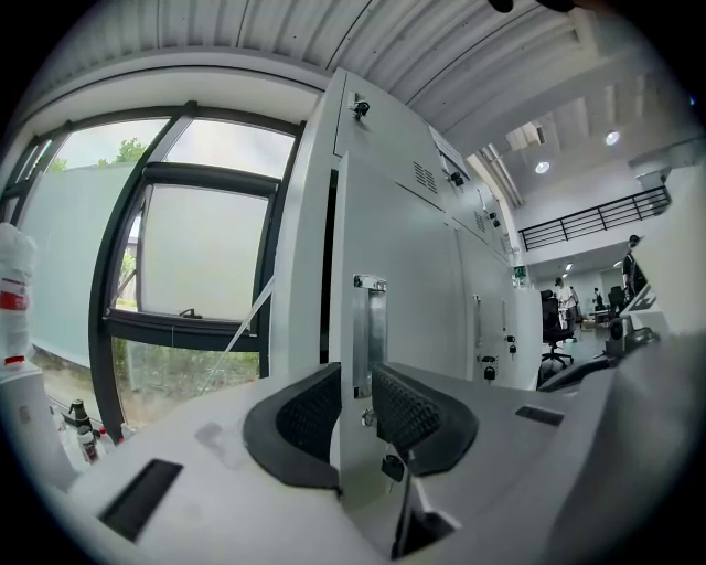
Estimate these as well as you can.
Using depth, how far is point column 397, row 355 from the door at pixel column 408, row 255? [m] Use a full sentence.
Taking depth into account, point column 397, row 355 and the door at pixel column 408, row 255 are 0.119 m apart.

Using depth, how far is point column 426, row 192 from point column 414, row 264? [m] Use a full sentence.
Taking depth into account, point column 426, row 192 and point column 414, row 264 are 0.195 m apart.

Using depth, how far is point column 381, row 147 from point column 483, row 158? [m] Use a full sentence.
Taking depth into account, point column 381, row 147 and point column 483, row 158 are 5.650 m apart.

